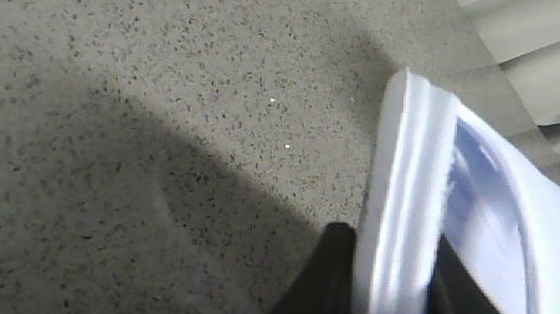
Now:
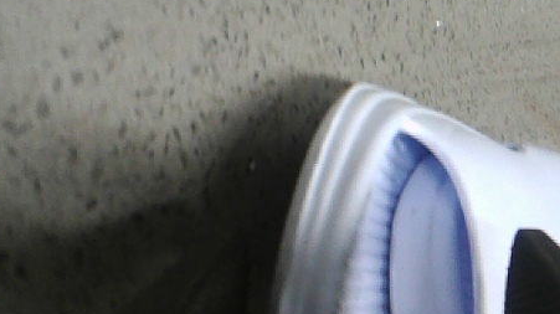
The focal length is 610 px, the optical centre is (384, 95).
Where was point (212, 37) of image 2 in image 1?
[99, 87]
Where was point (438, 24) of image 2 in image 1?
[274, 99]
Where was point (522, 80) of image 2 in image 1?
[354, 148]
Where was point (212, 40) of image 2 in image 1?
[99, 88]
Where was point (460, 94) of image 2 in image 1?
[293, 149]
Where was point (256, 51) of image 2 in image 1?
[128, 98]
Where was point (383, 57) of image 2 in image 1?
[225, 115]
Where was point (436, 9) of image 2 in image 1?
[272, 89]
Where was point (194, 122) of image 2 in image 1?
[85, 133]
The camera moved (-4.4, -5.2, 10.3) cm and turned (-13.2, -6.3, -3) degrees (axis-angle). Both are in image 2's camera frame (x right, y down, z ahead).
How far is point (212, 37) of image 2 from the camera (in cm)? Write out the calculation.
In image 1: (99, 87)
Lens distortion: small
Corrected for the turn = (99, 87) rotated by (13.2, 6.3, 3) degrees = (174, -66)
Disparity in y = -66 - 37 = -103 px
Pixels from centre = -66 - 95 = -161 px
Depth = (focal length · move down - pixels from centre · move ahead) / disparity = (610 · (-5.2) - (-161) · 10.3) / (-103) = (-3172 - (-1658.3)) / (-103) = -1513.7 / (-103) = 14.7 cm
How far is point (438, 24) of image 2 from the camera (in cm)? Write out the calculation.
In image 1: (274, 99)
Lens distortion: small
Corrected for the turn = (274, 99) rotated by (13.2, 6.3, 3) degrees = (344, -47)
Disparity in x = 344 - 438 = -94 px
Pixels from centre = 344 - 384 = -40 px
Depth = (focal length · move right - pixels from centre · move ahead) / disparity = (610 · (-4.4) - (-40) · 10.3) / (-94) = (-2684 - (-412)) / (-94) = -2272 / (-94) = 24.2 cm
